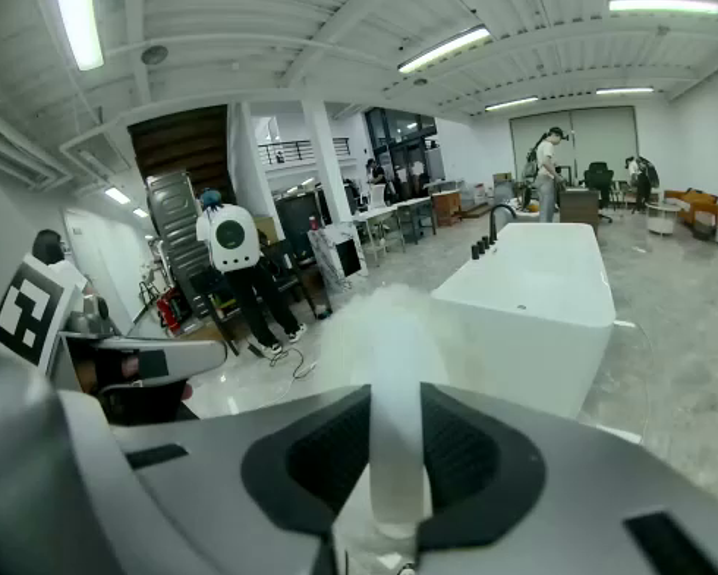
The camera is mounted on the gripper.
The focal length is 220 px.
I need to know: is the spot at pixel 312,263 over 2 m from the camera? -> Yes.
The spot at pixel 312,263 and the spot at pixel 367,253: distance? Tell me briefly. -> Just about 1.04 m.
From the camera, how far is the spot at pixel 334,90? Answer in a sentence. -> I'd estimate 2.77 m.
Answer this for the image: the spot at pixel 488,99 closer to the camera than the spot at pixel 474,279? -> No.
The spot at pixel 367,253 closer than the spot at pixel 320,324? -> No.
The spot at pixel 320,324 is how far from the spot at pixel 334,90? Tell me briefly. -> Best guess: 3.45 m.
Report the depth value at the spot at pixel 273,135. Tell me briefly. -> Around 7.60 m.
